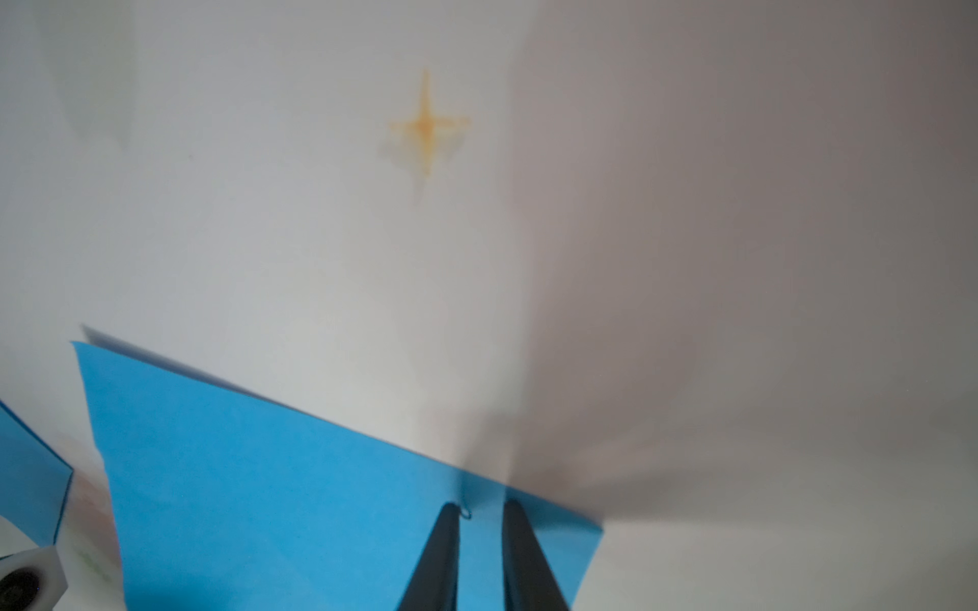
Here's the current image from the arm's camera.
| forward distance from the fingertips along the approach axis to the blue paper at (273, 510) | 0.027m. |
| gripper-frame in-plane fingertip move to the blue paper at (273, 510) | Left by 0.084m, then down by 0.037m. |
